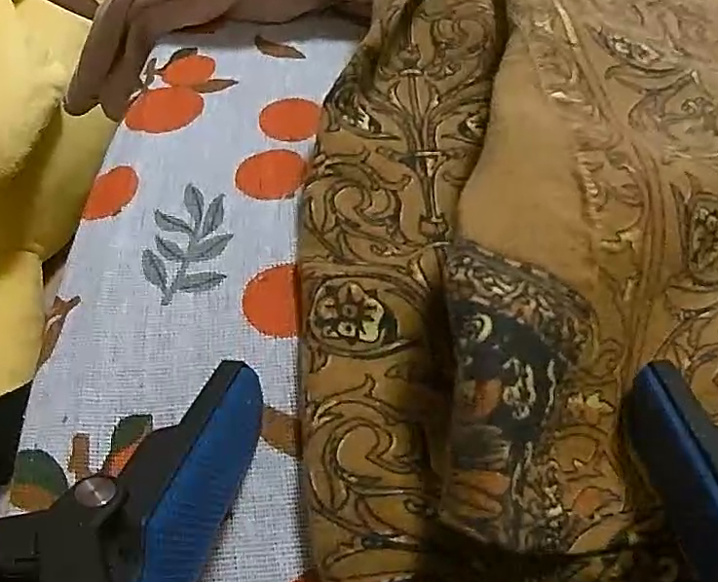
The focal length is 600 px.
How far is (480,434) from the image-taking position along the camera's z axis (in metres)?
0.09

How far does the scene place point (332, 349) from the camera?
125mm

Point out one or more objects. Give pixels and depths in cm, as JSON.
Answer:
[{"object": "brown patterned cloth", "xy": [704, 171], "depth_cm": 12.8}, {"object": "bed", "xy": [188, 191], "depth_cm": 16.4}]

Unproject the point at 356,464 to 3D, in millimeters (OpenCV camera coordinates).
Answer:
(-1, 32, 108)

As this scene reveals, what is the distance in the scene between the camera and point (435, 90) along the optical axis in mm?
176

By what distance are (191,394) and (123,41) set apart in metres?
0.16

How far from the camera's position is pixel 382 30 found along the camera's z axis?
17.3 cm

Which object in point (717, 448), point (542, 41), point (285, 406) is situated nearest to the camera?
point (717, 448)

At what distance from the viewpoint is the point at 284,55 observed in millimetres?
200

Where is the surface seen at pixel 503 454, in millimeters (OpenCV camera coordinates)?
(21, 26, 88)

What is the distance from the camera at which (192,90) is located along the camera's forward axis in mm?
189

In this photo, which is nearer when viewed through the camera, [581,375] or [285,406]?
[581,375]

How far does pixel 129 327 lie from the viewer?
0.14 meters

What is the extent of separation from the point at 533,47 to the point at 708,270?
0.266ft

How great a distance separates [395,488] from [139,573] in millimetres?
49

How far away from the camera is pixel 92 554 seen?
0.234 ft

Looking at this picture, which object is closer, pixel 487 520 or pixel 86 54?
pixel 487 520

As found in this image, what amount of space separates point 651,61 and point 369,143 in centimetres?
9.0
